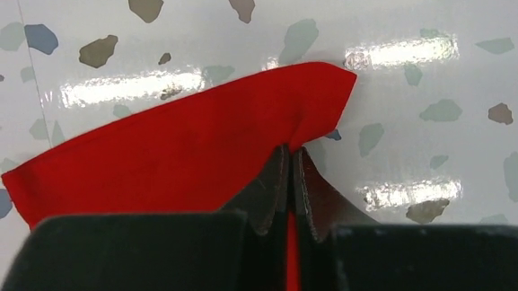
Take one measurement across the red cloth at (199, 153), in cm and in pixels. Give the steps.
Actual size ≈ 15.6 cm
Edge pixels: (20, 213), (345, 105)
Size in pixels = √((345 - 20)² + (213 - 105)²) = 342 px
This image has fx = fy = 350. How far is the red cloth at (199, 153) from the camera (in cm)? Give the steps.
Distance from the camera = focal length × actual size / size in pixels = 350 × 15.6 / 342 = 16.0 cm
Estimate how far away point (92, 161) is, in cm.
15.6
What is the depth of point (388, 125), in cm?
15.2
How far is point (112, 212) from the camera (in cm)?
15.9
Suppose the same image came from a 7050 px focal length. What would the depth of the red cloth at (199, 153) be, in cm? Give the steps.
Distance from the camera = focal length × actual size / size in pixels = 7050 × 15.6 / 342 = 321.6 cm
